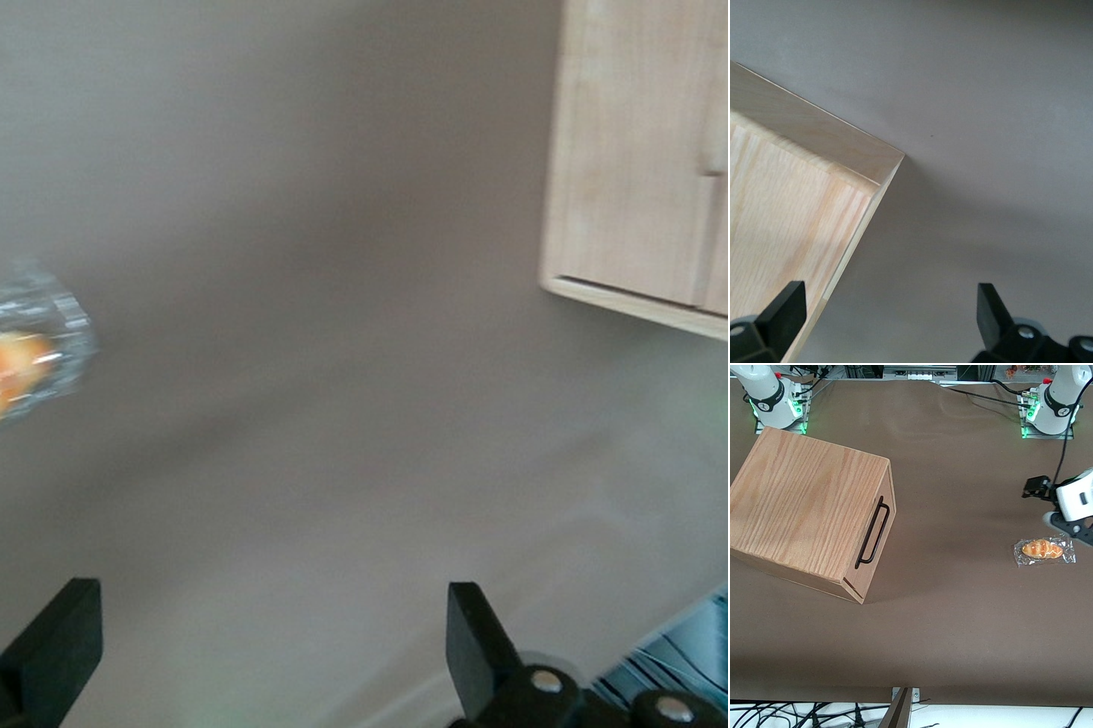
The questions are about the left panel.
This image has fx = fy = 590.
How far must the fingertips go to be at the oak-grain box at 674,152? 445 mm
